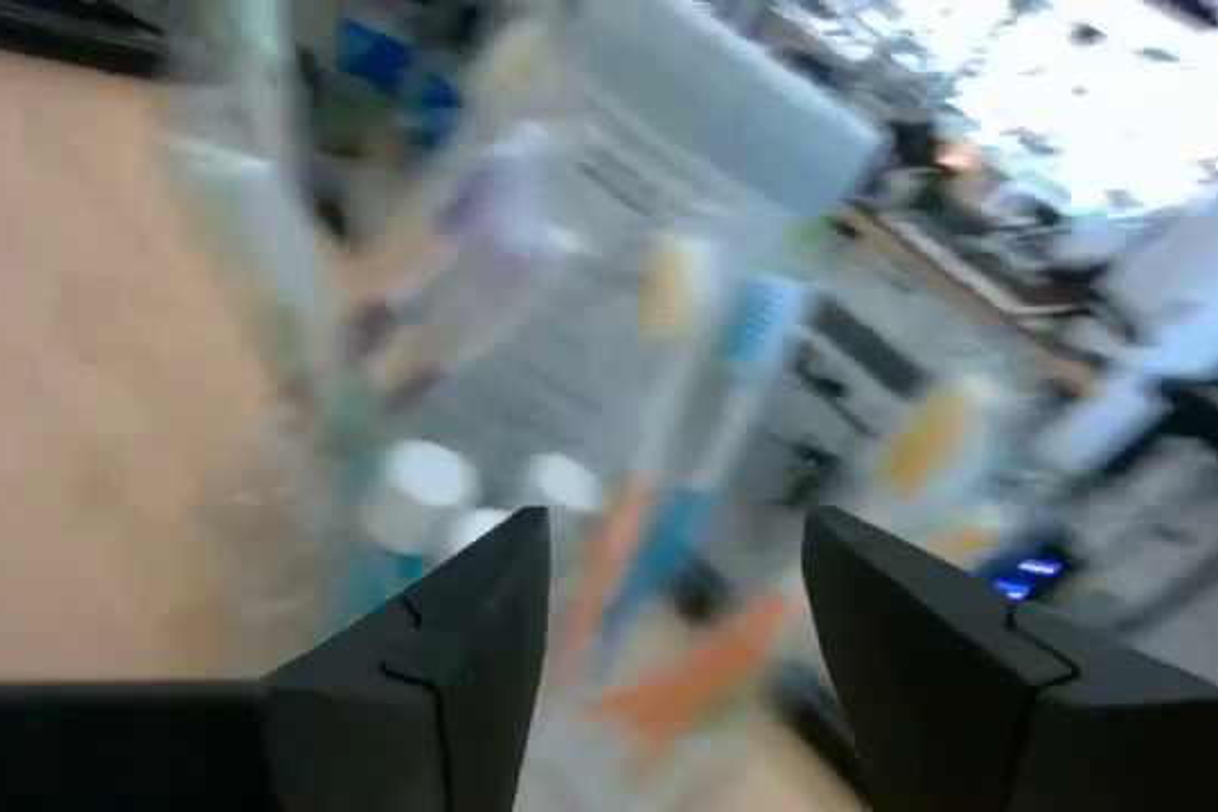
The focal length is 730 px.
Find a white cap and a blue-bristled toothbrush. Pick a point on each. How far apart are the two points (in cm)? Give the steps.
White cap: pixel (425, 488), depth ≈ 17.4 cm
Blue-bristled toothbrush: pixel (774, 296), depth ≈ 20.3 cm
Gap across the image ≈ 10.3 cm
Depth gap = 20.3 - 17.4 = 2.9 cm
Distance = √(gap across the image² + depth gap²) = √(10.3² + 2.9²) = 10.7 cm
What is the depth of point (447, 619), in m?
0.069
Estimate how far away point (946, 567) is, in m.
0.082
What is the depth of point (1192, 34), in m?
2.827
